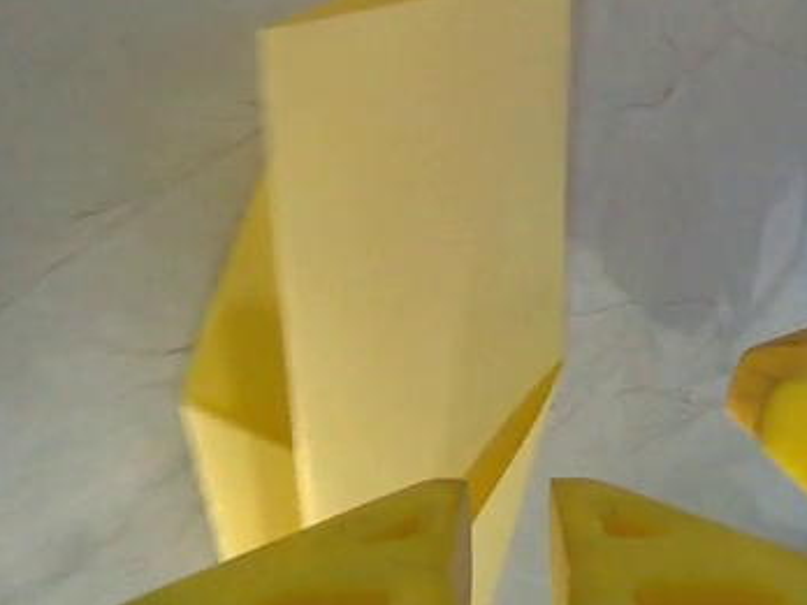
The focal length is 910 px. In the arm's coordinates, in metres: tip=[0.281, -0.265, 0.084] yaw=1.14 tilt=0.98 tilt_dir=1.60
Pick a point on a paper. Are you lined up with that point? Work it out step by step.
Paper: pixel (383, 337)
Where the gripper would land if it went straight down: (149, 408)
Gap right in the image ≈ 0.042 m
Gap up in the image ≈ 0.003 m
Image right, in the arm's axes = (cos(yaw), sin(yaw)) = (cos(1.14), sin(1.14)) = (0.418, 0.909)
Image up, in the arm's axes = (-sin(yaw), cos(yaw)) = (-0.909, 0.418)
Move = gap right * image right + gap up * image up = 0.042 * (0.418, 0.909) + 0.003 * (-0.909, 0.418) = (0.015, 0.039) m
Target = tip + move = (0.281, -0.265) + (0.015, 0.039) = (0.296, -0.226) m
Distance to move = sqrt(0.015^2 + 0.039^2) = 0.042 m
Lined up (within 0.02 m)? 0.042 >= 0.02, so no
